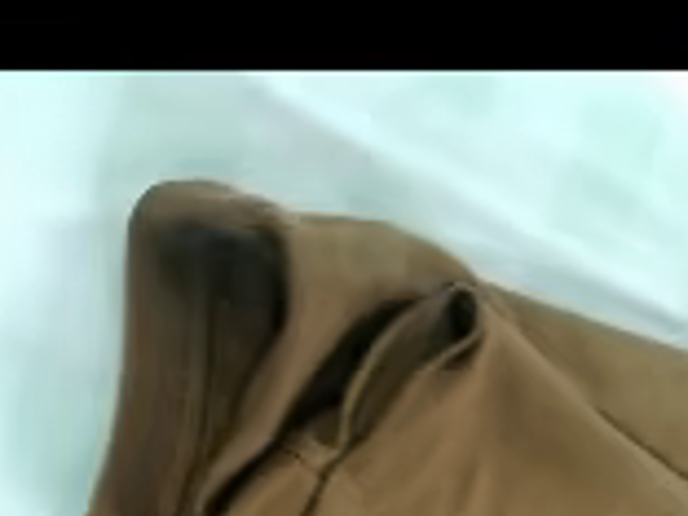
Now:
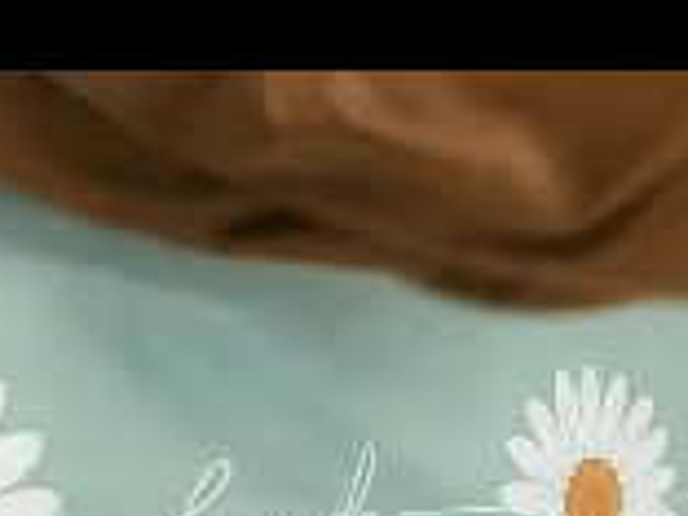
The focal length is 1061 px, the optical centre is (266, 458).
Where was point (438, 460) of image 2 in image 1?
out of view
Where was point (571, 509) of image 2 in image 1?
out of view
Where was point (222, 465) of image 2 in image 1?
out of view
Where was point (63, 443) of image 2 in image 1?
out of view
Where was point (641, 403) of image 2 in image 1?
out of view
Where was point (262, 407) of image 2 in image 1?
out of view
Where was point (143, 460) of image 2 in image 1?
out of view
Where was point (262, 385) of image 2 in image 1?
out of view
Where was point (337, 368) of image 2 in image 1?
out of view
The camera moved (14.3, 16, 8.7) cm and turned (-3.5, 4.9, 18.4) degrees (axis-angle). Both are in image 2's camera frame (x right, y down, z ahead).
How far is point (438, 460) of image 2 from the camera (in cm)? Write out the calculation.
Same point in image 1: out of view, so can't triangulate
Depth ≈ 42.2 cm
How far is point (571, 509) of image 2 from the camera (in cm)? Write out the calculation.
Same point in image 1: out of view, so can't triangulate
Depth ≈ 46.7 cm
